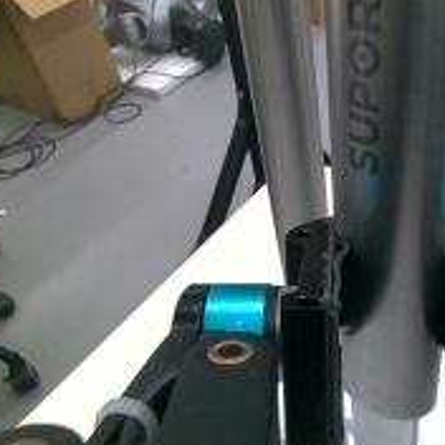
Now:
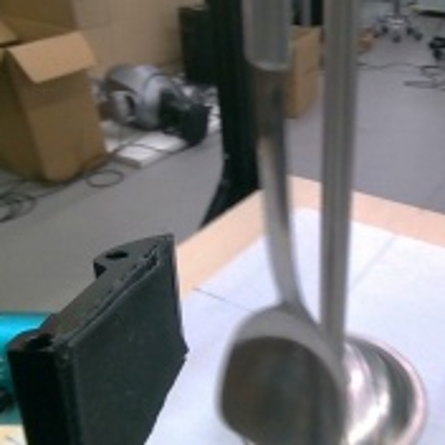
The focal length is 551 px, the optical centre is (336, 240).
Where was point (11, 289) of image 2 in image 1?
[41, 245]
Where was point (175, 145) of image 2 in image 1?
[192, 69]
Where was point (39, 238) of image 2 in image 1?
[63, 187]
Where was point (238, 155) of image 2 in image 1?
[254, 93]
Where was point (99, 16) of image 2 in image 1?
out of view
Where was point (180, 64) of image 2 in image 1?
out of view
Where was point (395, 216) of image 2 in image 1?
hidden
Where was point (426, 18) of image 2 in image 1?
out of view
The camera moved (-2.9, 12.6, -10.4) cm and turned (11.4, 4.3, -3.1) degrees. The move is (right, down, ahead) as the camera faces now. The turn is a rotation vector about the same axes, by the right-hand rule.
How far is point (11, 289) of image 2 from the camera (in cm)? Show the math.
In image 1: (41, 245)
Lens distortion: small
Corrected for the turn = (41, 245) rotated by (-11.4, -4.3, 3.1) degrees = (-24, 341)
Disparity in y = 341 - 289 = 52 px
Pixels from centre = 341 - 240 = 101 px
Depth = (focal length · move down - pixels from centre · move ahead) / disparity = (551 · 12.6 - 101 · (-10.4)) / 52 = (6942.6 - (-1050.4)) / 52 = 7993 / 52 = 153.7 cm
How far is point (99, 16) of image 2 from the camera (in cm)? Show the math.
In image 1: out of view, so can't triangulate
Estimated depth ≈ 269.6 cm
